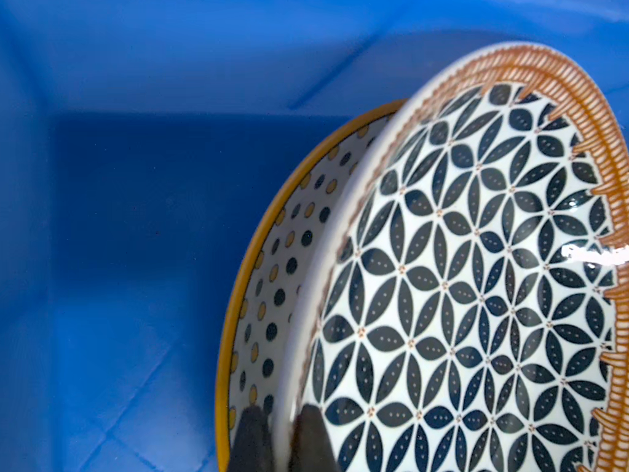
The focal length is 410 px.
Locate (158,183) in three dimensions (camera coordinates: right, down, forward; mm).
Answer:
(-61, -19, 155)

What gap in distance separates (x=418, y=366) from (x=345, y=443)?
4.2cm

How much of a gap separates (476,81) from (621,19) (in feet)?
0.17

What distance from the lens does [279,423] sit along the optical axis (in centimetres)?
8.3

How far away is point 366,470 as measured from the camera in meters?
0.16

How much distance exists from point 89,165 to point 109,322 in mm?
54

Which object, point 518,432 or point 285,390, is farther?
point 518,432

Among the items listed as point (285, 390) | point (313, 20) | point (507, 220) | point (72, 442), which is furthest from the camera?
point (507, 220)

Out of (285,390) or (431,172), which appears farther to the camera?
(431,172)

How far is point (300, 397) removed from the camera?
85 millimetres

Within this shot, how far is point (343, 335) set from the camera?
5.80 inches

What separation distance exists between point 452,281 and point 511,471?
0.285 ft

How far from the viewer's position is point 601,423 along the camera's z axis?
0.692 feet

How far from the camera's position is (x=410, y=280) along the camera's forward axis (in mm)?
166

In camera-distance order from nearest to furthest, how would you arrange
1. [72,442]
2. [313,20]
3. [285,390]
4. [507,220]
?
[285,390] < [313,20] < [72,442] < [507,220]

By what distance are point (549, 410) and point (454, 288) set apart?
0.256 ft

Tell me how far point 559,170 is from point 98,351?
0.658ft

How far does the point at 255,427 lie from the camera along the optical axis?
0.09m

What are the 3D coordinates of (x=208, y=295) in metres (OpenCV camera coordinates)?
(-0.043, 0.021, 0.163)

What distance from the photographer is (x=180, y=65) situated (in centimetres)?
12.0

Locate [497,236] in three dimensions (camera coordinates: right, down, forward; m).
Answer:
(0.080, -0.001, 0.192)

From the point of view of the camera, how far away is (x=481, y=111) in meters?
0.15

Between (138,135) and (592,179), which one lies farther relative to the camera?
(592,179)
